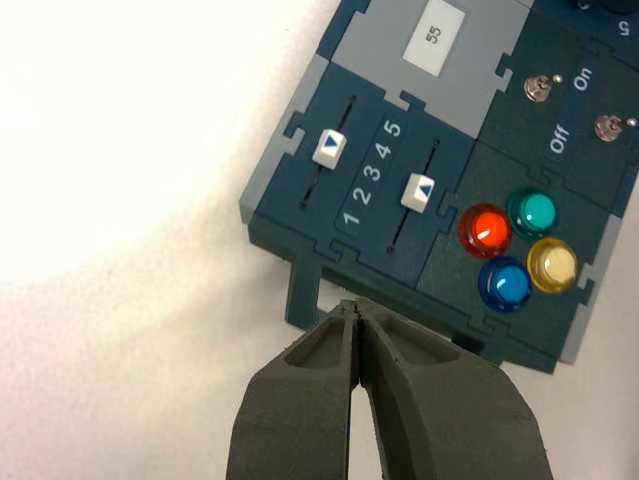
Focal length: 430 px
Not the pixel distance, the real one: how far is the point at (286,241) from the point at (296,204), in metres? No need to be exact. The distance is about 0.02 m.
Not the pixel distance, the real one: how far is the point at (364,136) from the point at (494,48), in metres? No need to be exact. The distance is about 0.11 m.
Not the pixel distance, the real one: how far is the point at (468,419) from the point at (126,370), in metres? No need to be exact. The distance is about 0.29 m.
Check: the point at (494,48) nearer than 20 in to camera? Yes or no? yes
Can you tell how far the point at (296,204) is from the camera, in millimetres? About 241 mm from the camera.
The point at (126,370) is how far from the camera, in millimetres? I'd estimate 302 mm.
